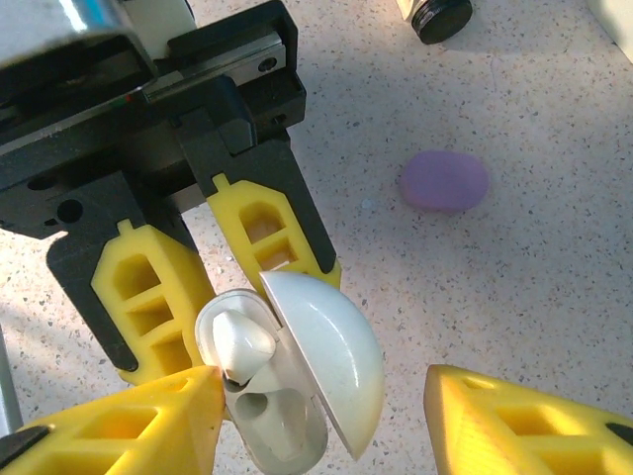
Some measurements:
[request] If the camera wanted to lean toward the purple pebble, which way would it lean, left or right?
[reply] right
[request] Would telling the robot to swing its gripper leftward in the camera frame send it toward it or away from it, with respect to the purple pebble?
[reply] away from it
